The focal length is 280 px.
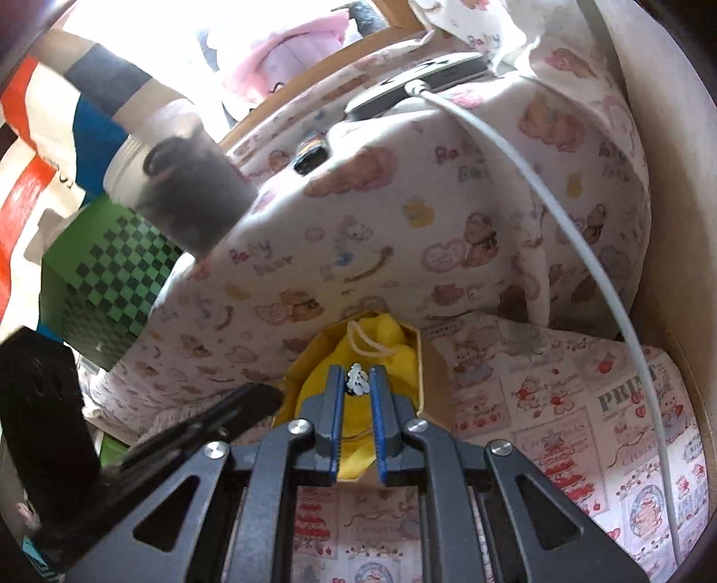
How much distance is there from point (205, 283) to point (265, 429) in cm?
15.4

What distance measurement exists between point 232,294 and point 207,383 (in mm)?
188

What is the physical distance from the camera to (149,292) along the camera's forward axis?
0.738 feet

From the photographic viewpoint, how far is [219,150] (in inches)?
6.38

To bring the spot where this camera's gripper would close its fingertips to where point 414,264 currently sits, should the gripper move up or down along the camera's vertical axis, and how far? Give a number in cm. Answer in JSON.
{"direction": "up", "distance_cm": 6.0}

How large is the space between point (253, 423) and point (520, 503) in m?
0.128

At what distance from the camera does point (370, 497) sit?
5.77 inches

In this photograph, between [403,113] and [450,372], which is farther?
[450,372]

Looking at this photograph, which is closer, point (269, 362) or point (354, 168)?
point (354, 168)

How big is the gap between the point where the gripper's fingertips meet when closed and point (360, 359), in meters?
0.070

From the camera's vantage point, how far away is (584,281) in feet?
0.586

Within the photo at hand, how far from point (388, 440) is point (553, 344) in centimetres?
15.8

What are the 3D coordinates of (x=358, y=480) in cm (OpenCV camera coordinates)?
(0.1, 8.9, 11.6)

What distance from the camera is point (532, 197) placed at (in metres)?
0.115

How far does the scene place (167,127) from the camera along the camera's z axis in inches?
4.70

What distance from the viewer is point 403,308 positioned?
0.201 meters

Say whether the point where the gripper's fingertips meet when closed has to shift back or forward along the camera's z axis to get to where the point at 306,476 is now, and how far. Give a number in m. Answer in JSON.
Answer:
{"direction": "back", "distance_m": 0.063}

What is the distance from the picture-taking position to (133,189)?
5.34 inches

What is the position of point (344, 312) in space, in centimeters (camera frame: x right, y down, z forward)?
(-0.9, 0.7, 20.6)

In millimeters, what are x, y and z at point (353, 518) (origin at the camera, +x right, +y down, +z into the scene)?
(-2, 144, 142)

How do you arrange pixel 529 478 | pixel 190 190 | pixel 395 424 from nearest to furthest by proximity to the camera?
pixel 529 478 < pixel 395 424 < pixel 190 190

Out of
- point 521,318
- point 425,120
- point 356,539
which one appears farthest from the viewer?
point 521,318

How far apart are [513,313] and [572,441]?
0.115m

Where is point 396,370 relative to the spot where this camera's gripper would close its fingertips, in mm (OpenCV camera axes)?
(22, 3, 26)

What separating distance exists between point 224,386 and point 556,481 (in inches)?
13.66

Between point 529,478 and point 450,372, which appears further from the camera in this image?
point 450,372

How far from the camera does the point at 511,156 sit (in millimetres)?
73
